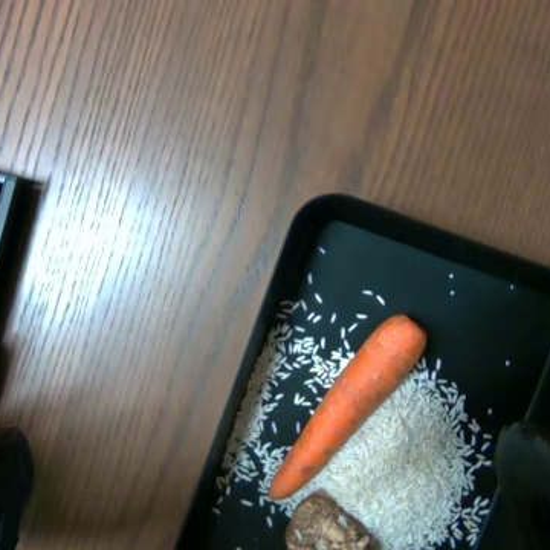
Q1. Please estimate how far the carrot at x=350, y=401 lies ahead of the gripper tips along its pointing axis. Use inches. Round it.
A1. 6

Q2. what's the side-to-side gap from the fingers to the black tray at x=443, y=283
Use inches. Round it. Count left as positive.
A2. -4

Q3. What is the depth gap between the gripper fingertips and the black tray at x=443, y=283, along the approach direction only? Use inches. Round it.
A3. 8

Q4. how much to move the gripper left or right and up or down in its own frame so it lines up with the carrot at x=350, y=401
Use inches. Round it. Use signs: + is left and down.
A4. [-2, 5]

